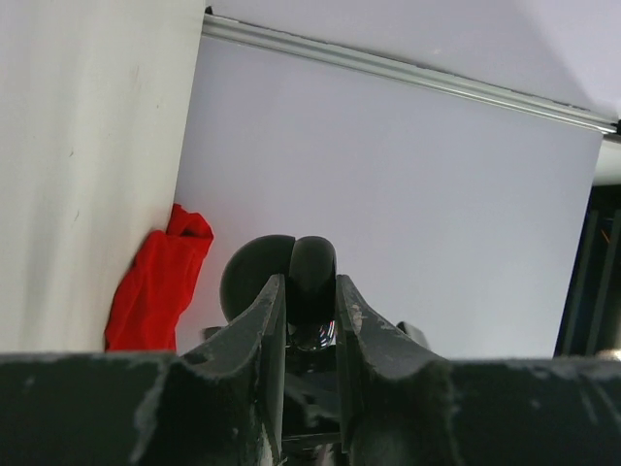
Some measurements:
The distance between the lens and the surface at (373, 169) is 79.7 cm.
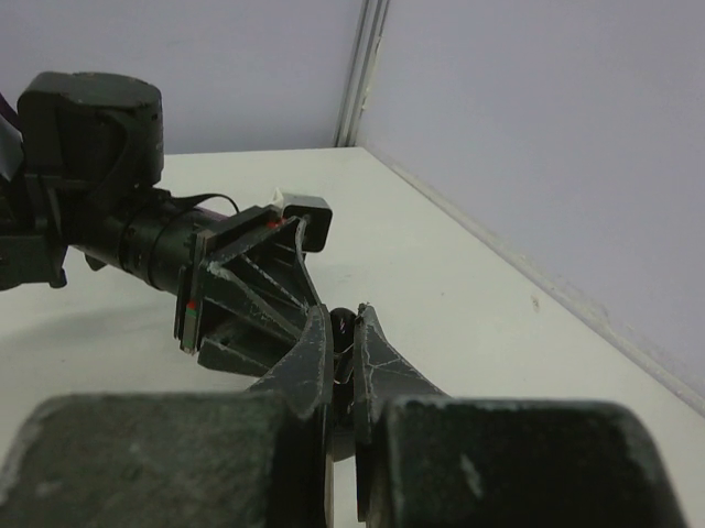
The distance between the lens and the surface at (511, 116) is 55.1 cm.
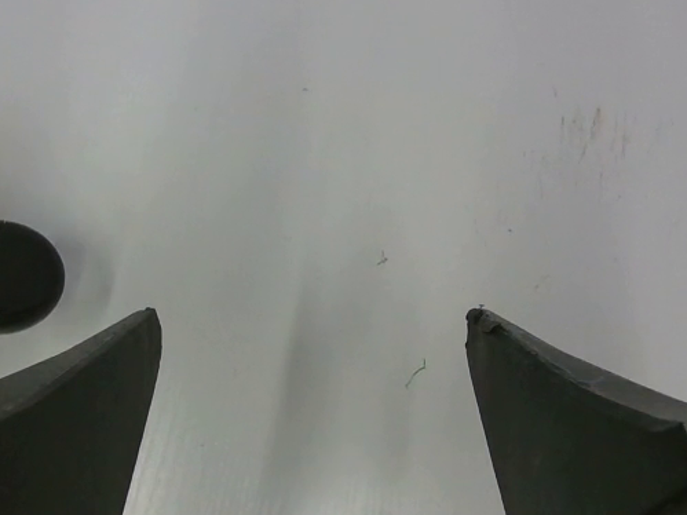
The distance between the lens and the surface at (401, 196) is 28.9 cm.
